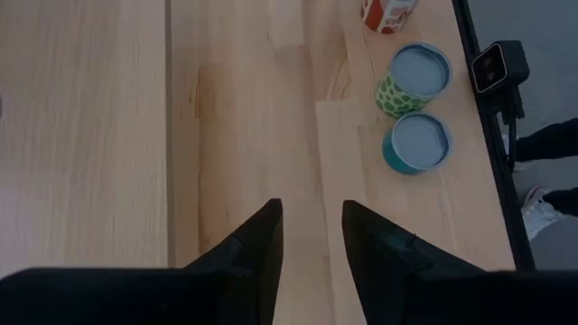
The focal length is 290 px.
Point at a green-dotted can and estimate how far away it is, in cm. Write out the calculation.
Position in the image: (416, 79)
Edge pixels: (392, 61), (430, 99)
Apparent size = √((430 - 392)² + (99 - 61)²) = 54 px
Actual size ≈ 5.6 cm
Depth = focal length · actual size / apparent size = 290 · 5.6 / 54 = 30.1 cm
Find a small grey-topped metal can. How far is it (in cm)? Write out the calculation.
Position in the image: (418, 141)
Edge pixels: (396, 170), (438, 119)
Apparent size = √((438 - 396)² + (170 - 119)²) = 66 px
Actual size ≈ 7.0 cm
Depth = focal length · actual size / apparent size = 290 · 7.0 / 66 = 30.8 cm
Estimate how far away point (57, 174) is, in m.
0.179
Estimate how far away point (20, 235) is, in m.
0.171
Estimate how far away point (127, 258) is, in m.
0.169
